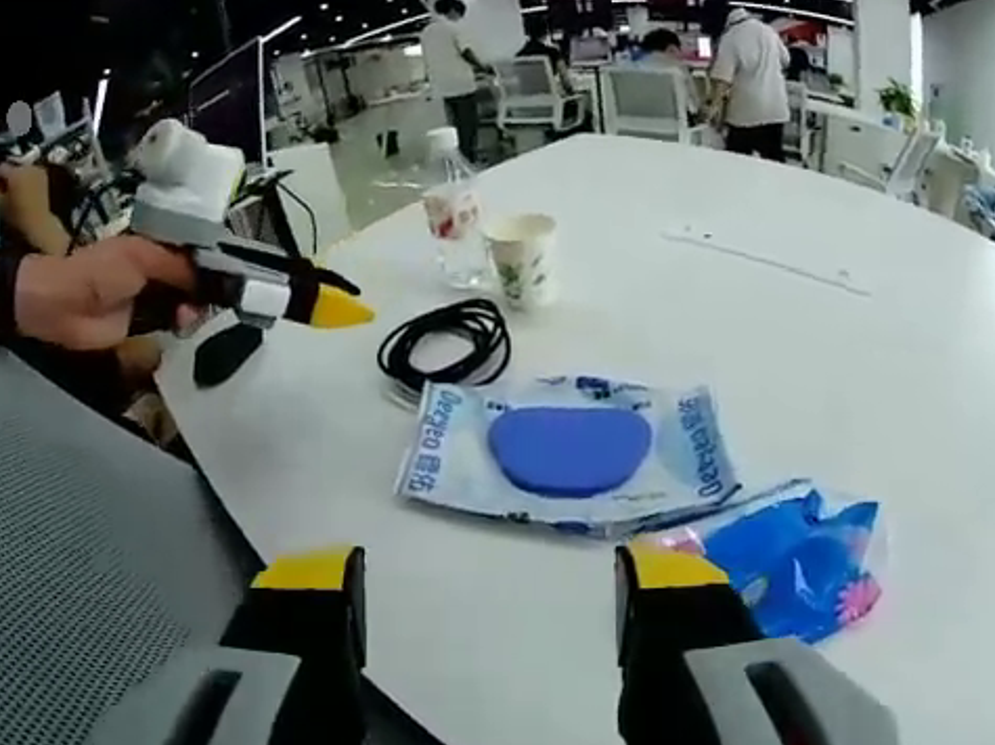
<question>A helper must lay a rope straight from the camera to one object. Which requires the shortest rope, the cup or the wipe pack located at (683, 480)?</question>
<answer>the wipe pack</answer>
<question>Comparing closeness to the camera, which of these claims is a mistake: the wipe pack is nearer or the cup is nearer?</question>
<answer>the cup is nearer</answer>
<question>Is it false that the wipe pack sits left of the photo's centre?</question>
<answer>yes</answer>
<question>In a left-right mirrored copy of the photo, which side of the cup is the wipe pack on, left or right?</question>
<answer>left</answer>
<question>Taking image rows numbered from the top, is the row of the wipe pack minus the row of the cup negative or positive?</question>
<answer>positive</answer>
